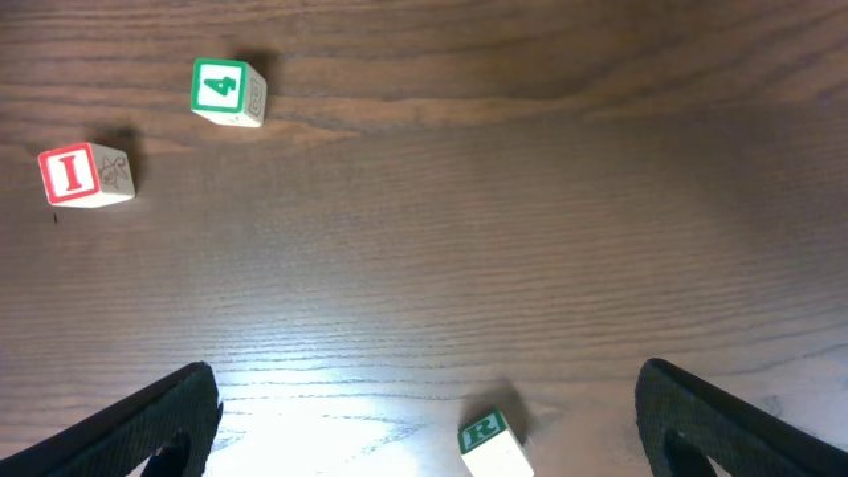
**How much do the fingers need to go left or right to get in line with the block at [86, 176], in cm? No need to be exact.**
Maybe 19 centimeters to the left.

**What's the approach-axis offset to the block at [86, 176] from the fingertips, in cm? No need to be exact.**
15 centimeters from the fingertips.

